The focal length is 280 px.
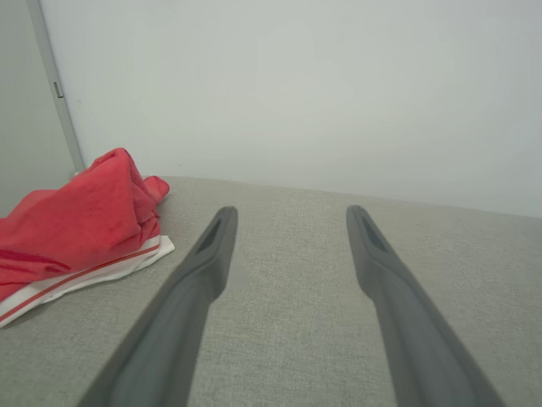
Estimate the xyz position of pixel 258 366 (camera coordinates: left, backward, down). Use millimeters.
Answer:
(10, -214, 124)

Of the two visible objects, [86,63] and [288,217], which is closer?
[288,217]

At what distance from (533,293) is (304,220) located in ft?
0.91

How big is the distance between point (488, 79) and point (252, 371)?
0.66 meters

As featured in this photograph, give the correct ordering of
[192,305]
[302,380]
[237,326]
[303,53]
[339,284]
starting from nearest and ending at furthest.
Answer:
[192,305]
[302,380]
[237,326]
[339,284]
[303,53]

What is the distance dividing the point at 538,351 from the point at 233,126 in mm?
640

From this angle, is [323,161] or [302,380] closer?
[302,380]

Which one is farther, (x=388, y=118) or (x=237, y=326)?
(x=388, y=118)

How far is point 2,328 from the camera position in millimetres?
246

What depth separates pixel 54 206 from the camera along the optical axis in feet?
0.81

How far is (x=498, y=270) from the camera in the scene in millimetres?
295

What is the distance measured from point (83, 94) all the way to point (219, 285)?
819 mm

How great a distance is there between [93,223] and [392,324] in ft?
0.86

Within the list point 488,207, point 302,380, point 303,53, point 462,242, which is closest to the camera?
point 302,380

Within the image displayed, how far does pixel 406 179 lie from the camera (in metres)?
0.63

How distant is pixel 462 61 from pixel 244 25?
447 mm

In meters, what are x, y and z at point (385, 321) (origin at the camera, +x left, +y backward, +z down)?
(-0.029, -0.069, 0.030)

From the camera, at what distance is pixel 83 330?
24.3 cm

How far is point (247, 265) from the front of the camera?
0.996 feet

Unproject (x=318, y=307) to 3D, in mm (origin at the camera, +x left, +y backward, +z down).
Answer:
(-44, -256, 96)

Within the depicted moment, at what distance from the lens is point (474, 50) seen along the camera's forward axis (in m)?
0.48

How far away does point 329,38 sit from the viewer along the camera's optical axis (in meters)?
0.53

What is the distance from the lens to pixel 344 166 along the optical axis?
652 millimetres
